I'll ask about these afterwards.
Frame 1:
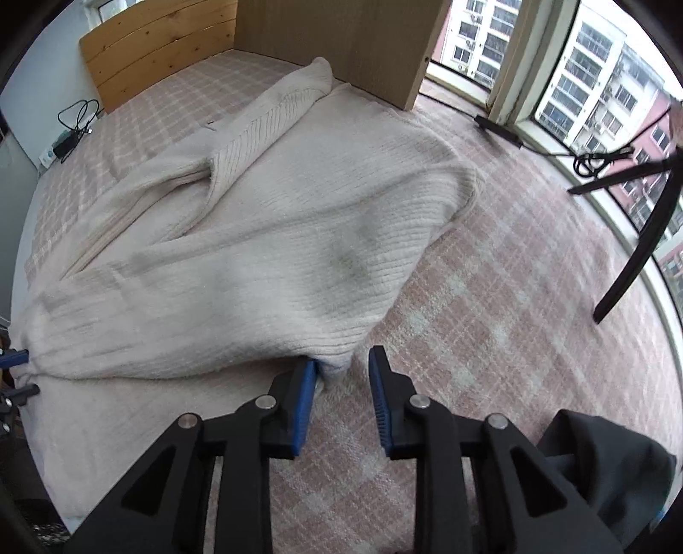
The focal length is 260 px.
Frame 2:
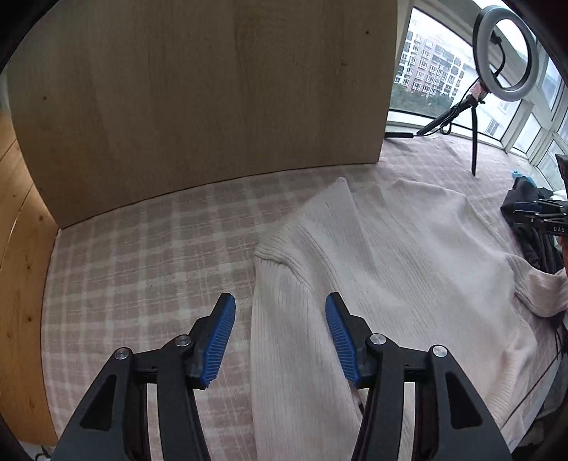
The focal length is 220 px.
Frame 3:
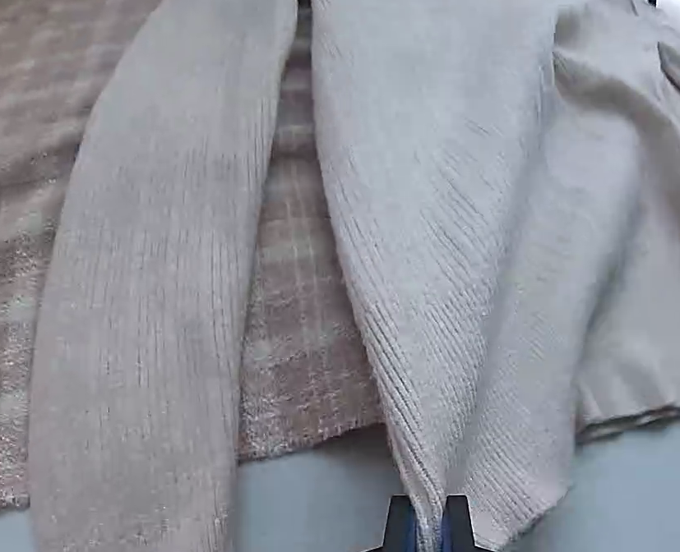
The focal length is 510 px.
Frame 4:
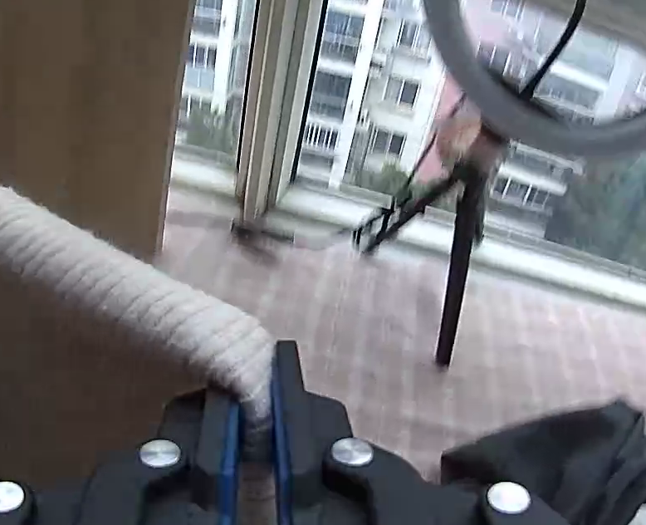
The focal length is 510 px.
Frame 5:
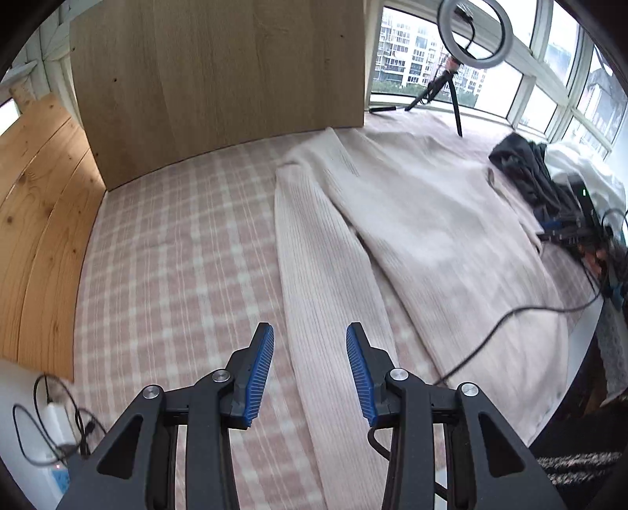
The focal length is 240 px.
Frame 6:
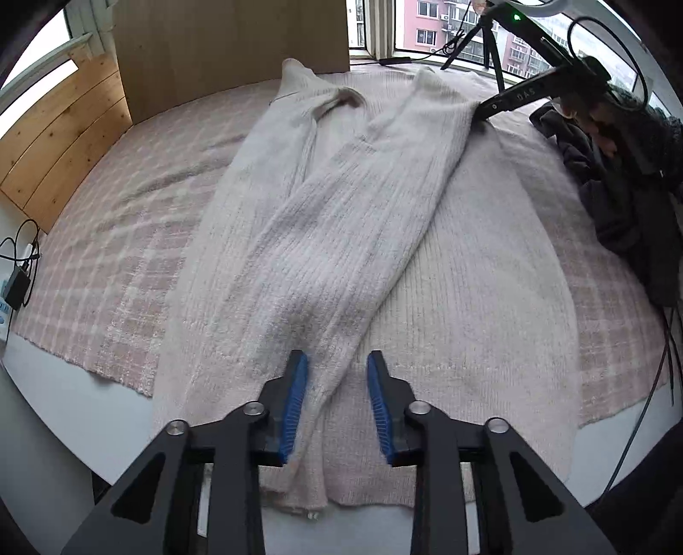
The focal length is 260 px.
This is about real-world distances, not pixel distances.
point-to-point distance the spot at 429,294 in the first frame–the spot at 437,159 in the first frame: 4.7 inches
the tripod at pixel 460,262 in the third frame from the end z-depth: 17.9 inches
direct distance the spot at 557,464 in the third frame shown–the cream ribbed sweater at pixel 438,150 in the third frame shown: 5.4 inches
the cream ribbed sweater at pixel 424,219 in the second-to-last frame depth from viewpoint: 11.9 inches
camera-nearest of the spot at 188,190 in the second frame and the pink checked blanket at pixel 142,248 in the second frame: The pink checked blanket at pixel 142,248 in the second frame
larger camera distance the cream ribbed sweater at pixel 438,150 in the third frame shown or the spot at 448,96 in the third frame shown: The spot at 448,96 in the third frame shown
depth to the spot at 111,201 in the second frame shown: 10.4 inches
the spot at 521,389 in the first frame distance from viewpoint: 4.9 inches
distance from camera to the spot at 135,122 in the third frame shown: 7.6 inches
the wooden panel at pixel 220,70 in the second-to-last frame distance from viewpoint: 11.4 inches
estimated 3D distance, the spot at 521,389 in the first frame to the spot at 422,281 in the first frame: 3.8 inches
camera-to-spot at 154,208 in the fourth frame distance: 18.5 inches
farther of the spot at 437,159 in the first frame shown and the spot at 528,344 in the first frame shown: The spot at 437,159 in the first frame shown
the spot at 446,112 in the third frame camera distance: 9.2 inches
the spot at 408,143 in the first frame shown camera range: 7.9 inches
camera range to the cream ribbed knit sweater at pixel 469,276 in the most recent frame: 5.7 inches
